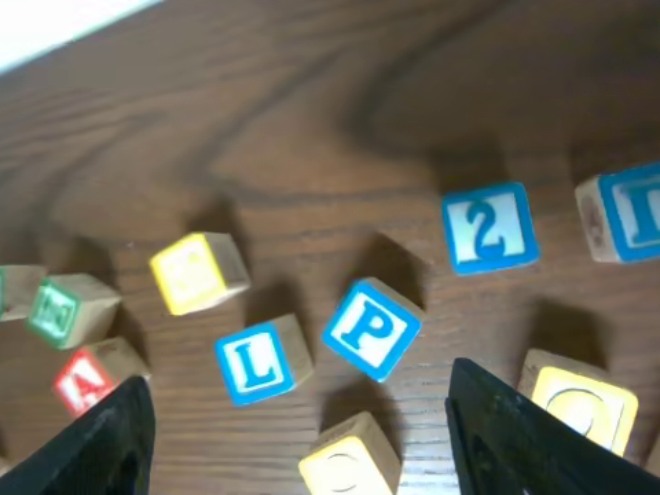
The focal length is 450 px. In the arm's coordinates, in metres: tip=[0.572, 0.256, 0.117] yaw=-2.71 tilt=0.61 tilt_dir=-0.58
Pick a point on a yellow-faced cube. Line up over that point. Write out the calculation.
Yellow-faced cube: pixel (349, 466)
Where the gripper would land: (366, 351)
Error right in the picture: about -0.008 m
Error up in the picture: about -0.046 m
Picture right, in the arm's axes = (cos(yaw), sin(yaw)) = (cos(-2.71), sin(-2.71)) = (-0.908, -0.418)
Picture up, in the arm's axes = (-sin(yaw), cos(yaw)) = (0.418, -0.908)
Move = error right * picture right + error up * picture up = -0.008 * (-0.908, -0.418) + (-0.046) * (0.418, -0.908) = (-0.012, 0.045) m
Goal = tip + move = (0.572, 0.256) + (-0.012, 0.045) = (0.560, 0.301) m
Distance to move = sqrt((-0.012)^2 + 0.045^2) = 0.047 m
Lined up to begin with (within 0.02 m)? 0.047 >= 0.02, so no
